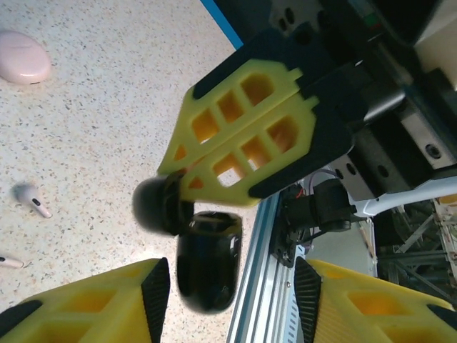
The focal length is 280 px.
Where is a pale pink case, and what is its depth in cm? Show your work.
Pixel: (24, 60)
Edges: (25, 35), (25, 83)
Apparent size = 83 - 35 = 48 px
True size ≈ 4.6 cm
Distance from the camera = focal length × true size / apparent size = 280 × 4.6 / 48 = 26.8 cm
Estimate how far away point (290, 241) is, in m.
0.53
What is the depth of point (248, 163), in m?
0.10
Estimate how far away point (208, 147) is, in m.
0.10
